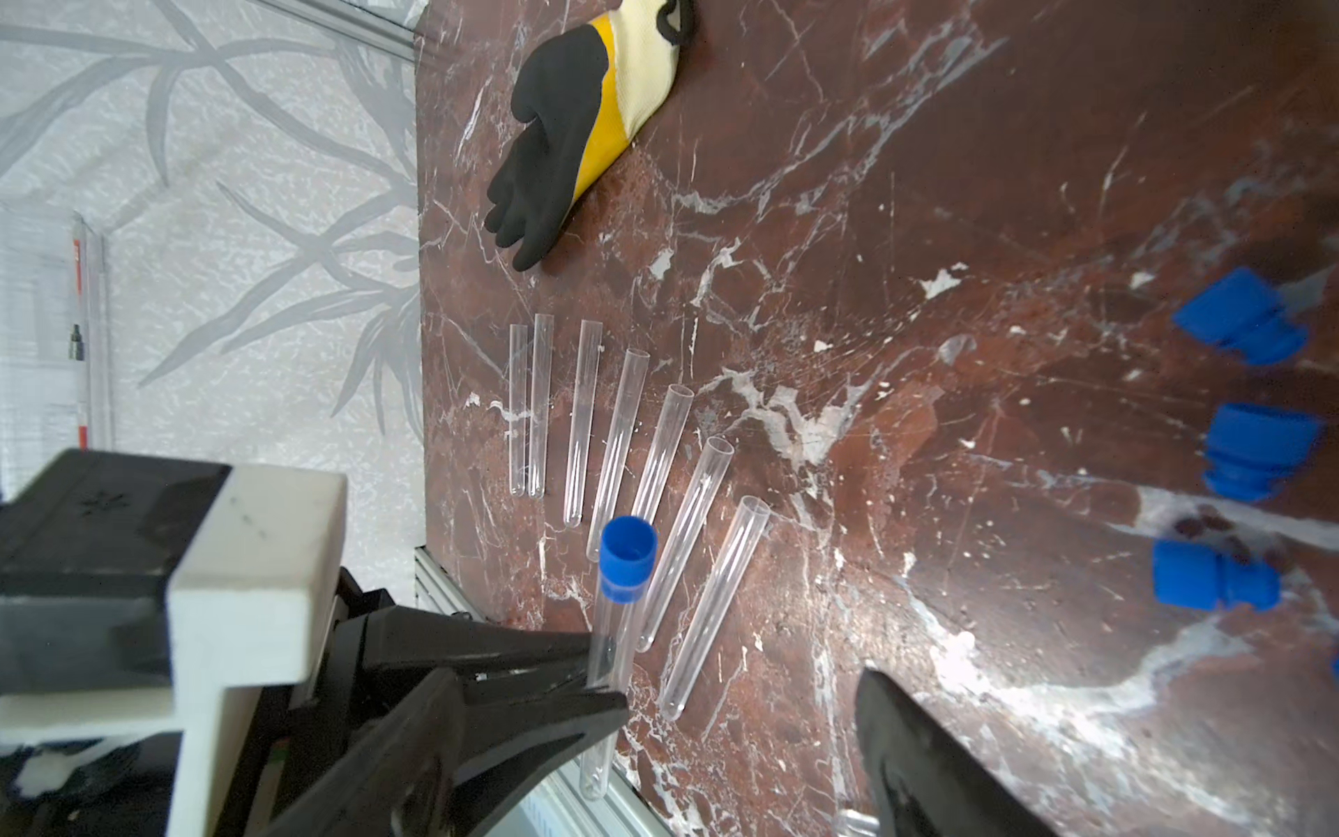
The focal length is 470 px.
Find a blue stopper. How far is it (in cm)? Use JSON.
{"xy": [630, 536], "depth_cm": 13.1}
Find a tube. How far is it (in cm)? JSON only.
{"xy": [588, 350], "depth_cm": 35.0}
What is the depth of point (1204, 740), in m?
0.128
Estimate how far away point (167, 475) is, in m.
0.087
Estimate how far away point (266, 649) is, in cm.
8.5
